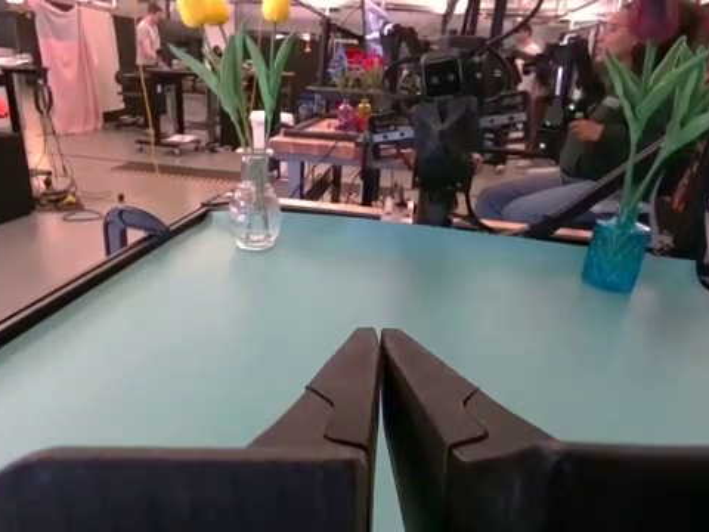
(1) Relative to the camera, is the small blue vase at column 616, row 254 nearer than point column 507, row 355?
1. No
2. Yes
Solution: 1.
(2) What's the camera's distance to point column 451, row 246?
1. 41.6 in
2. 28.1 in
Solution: 2.
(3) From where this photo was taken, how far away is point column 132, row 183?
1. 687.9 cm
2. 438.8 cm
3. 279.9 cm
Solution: 2.
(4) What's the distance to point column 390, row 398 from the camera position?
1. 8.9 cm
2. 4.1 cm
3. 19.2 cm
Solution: 1.
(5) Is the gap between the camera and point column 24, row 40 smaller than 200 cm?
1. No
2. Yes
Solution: 1.
